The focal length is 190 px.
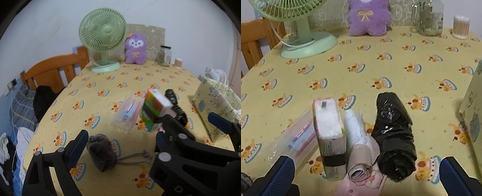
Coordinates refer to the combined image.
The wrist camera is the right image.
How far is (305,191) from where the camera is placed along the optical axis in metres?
0.171

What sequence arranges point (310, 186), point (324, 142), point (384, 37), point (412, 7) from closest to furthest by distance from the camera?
point (324, 142)
point (310, 186)
point (384, 37)
point (412, 7)

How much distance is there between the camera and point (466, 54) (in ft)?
1.345

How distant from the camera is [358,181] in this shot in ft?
0.549

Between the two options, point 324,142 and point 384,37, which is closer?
point 324,142

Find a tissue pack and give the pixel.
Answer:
[329, 137]

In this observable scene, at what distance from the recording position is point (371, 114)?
26.2 cm

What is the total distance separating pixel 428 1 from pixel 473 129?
1.413ft

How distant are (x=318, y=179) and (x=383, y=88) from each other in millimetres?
184

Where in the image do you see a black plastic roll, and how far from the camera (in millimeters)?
[395, 140], 173 millimeters

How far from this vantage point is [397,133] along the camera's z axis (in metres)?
0.188

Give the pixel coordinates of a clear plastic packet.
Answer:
(295, 137)

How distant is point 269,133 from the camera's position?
24.6 cm

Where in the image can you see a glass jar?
[430, 13]

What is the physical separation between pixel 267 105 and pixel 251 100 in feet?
0.177

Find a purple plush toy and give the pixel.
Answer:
(368, 4)

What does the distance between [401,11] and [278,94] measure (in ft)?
1.633

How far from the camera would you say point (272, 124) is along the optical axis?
10.28 inches

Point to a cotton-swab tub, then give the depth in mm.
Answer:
(460, 27), 492 mm

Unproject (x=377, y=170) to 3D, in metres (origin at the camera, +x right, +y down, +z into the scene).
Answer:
(0.015, 0.072, 0.176)

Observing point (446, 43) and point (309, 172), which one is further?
point (446, 43)

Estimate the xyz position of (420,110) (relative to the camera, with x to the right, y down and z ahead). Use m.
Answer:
(0.085, 0.017, 0.259)

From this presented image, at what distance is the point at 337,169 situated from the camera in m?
0.168
